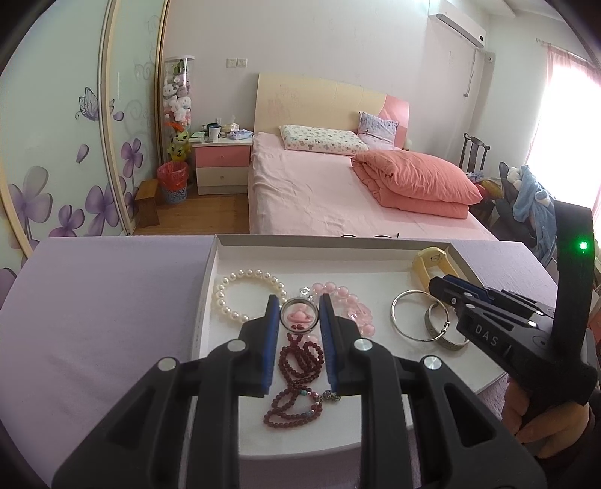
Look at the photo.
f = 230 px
The white tray seen at (331, 243) is how far from the camera? 0.266 m.
How far is the surface at (377, 104) from where the picture was taken? 1.784 m.
What distance separates the surface at (413, 269) from the camera? 0.279 m.
I want the one farther from the camera, the surface at (172, 109) or the surface at (241, 114). The surface at (241, 114).
Of the surface at (375, 252) and the surface at (175, 343), which lies nearer to the camera? The surface at (175, 343).
Distance between the surface at (172, 109) and the white tray seen at (331, 243) please 1.836 m.
Range to the surface at (227, 249)? 0.242 m.
